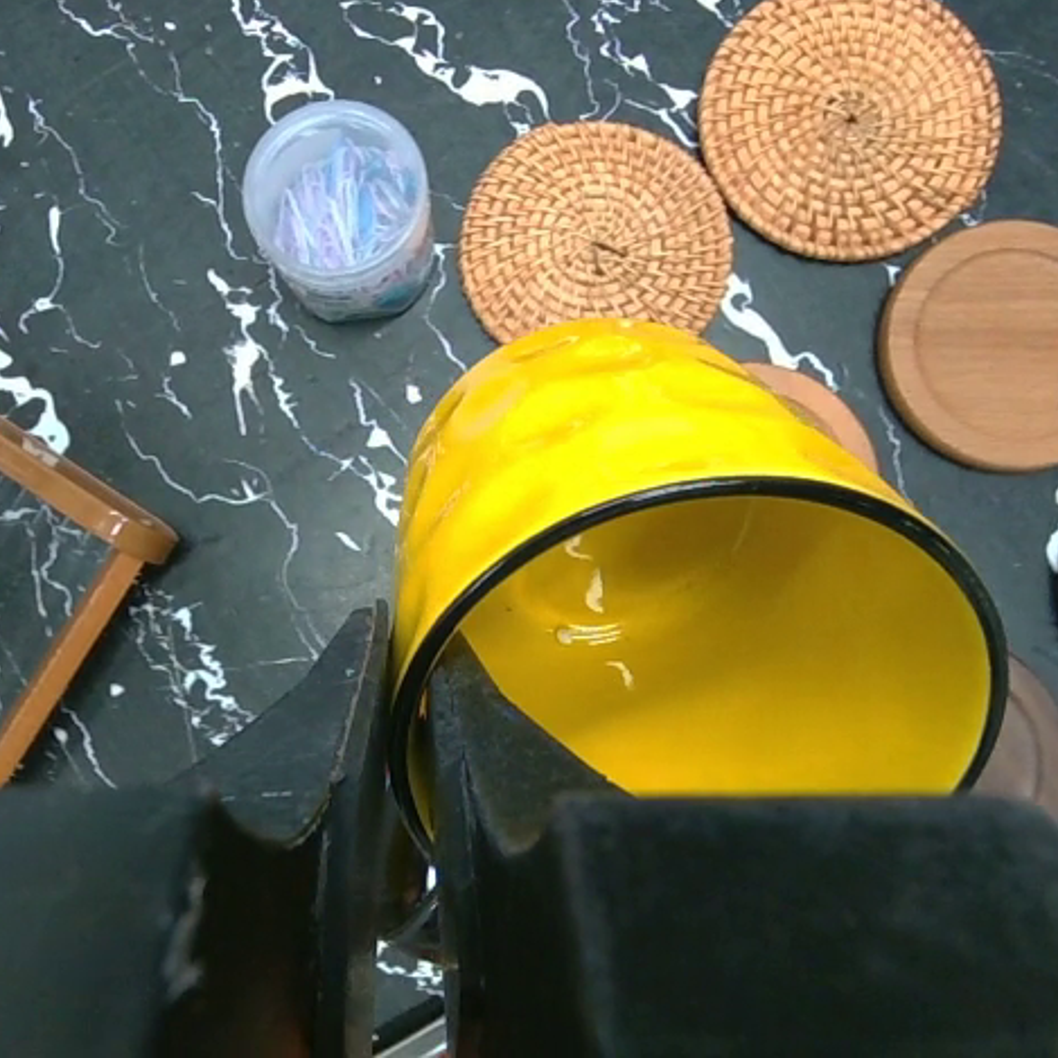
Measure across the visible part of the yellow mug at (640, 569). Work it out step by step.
True size: about 7.5 cm
Edge pixels: (397, 595), (946, 538)
Size in the image = sqrt((946 - 397)^2 + (595 - 538)^2) = 552 px
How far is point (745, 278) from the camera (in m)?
0.324
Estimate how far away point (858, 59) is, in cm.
32.1
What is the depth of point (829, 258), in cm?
31.8
